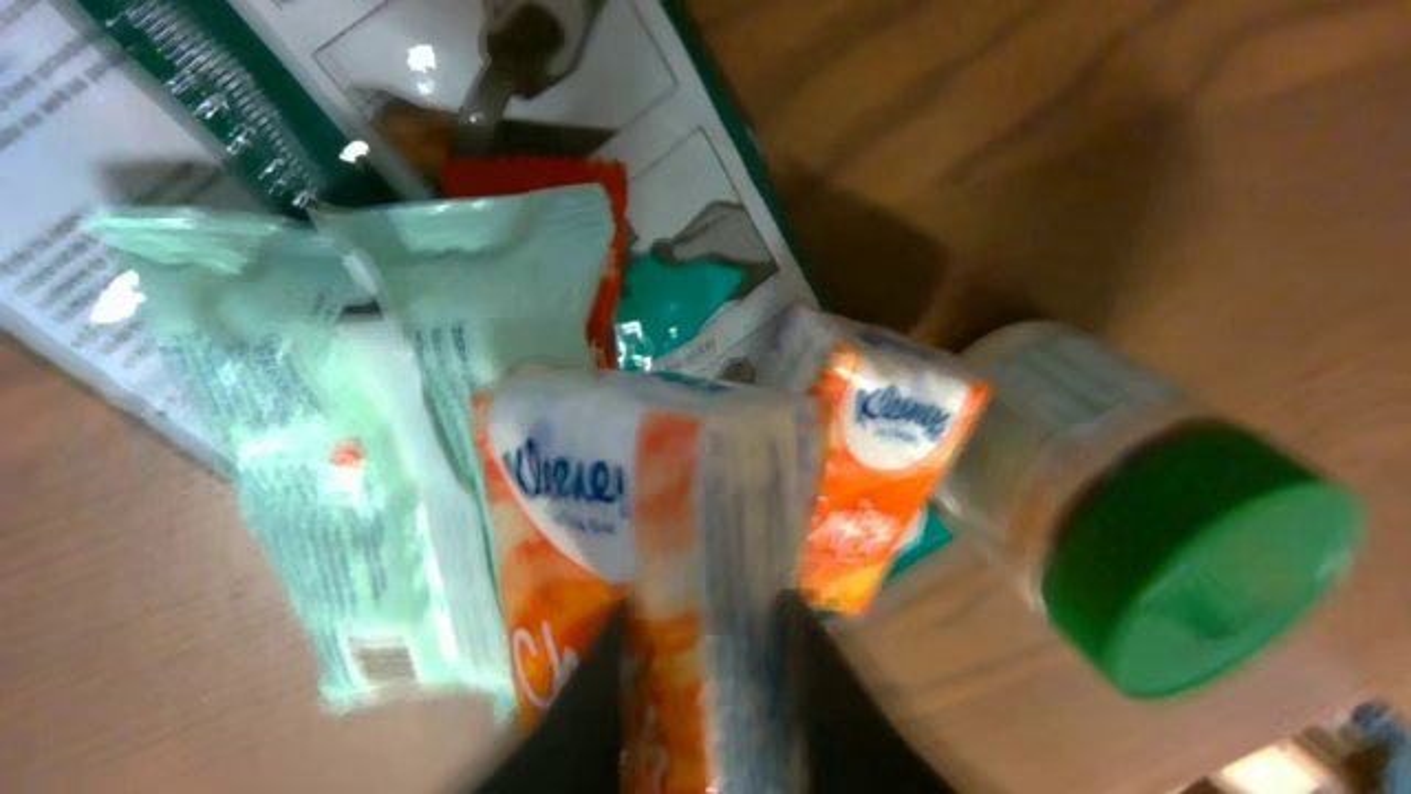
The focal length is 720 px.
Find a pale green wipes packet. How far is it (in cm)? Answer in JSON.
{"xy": [292, 378], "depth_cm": 12.4}
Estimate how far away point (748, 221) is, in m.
0.155
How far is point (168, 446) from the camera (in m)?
0.155
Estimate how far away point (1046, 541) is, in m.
0.166
